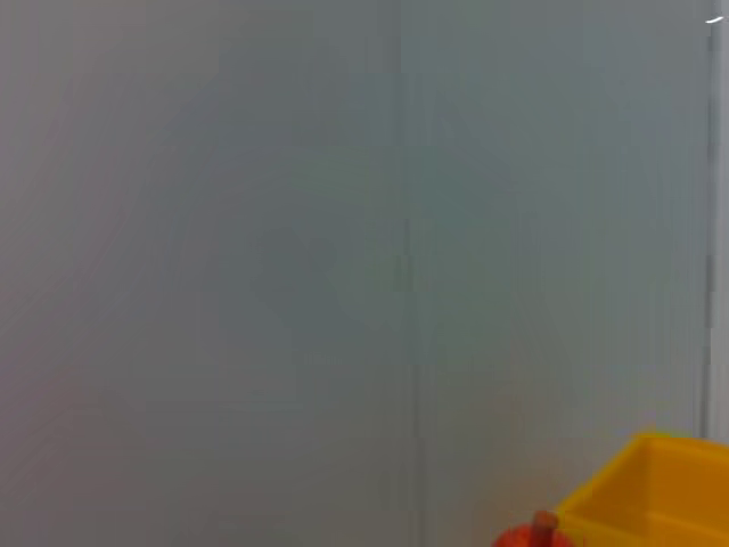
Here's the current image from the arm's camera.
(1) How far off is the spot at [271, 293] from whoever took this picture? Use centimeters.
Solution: 32 centimeters.
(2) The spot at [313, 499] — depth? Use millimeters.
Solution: 352 millimeters.
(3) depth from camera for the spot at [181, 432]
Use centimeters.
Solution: 30 centimeters.
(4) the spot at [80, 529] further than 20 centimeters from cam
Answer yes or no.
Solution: Yes.
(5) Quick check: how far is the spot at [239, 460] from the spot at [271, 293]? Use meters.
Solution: 0.08 meters.
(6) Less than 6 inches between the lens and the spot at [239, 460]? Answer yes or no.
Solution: No.
